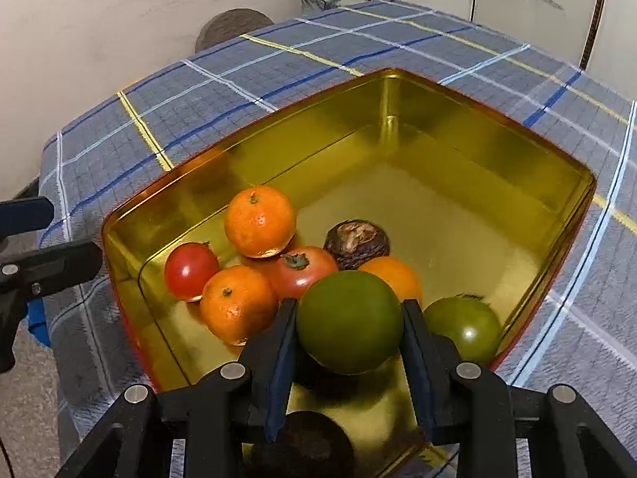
(1) With the camera turned upside down around its lens axis, which side of the green fruit at (349, 313) would the red tomato at (190, 265) be on, right or left?
Solution: right
(2) If the dark fruit at (354, 240) is to end up where the red tomato at (190, 265) is now, must it go left or right in the camera view?
Solution: left
(3) Turn the image upside down: which of the dark fruit at (354, 240) or the green fruit at (349, 313) would now appear higher?
Solution: the green fruit
